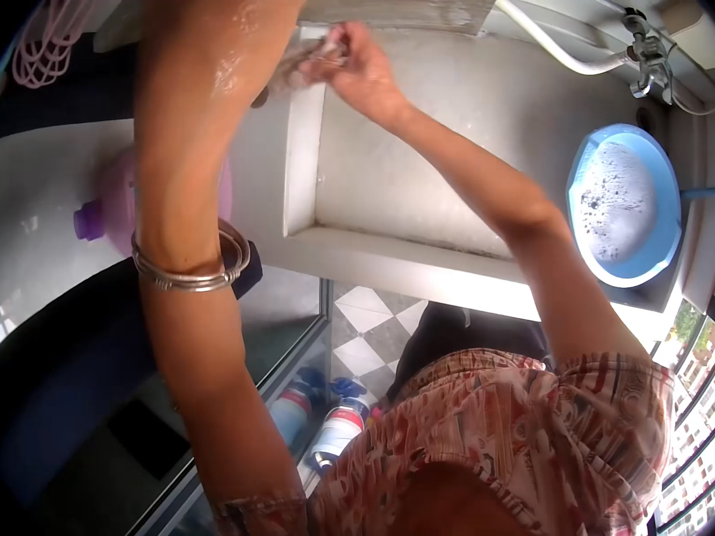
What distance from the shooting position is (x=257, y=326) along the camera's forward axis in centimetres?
221.8

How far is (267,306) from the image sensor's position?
6.666 ft

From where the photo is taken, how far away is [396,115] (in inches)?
9.21

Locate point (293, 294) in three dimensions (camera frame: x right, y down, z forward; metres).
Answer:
(-0.431, 0.179, 1.829)

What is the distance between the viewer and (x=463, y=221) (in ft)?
1.599

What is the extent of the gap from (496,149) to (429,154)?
0.269m

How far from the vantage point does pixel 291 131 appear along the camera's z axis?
1.311ft

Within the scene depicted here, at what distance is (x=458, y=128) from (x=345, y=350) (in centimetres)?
164.9

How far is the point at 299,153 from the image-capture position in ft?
1.490

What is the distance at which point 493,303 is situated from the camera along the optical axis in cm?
36.6

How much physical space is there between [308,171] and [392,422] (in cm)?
46.1

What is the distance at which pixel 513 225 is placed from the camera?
0.736 feet

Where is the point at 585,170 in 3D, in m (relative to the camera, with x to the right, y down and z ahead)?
(0.324, -0.141, 0.275)

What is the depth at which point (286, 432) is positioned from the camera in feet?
5.569

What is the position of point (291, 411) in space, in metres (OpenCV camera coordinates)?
(-0.485, 1.032, 1.763)
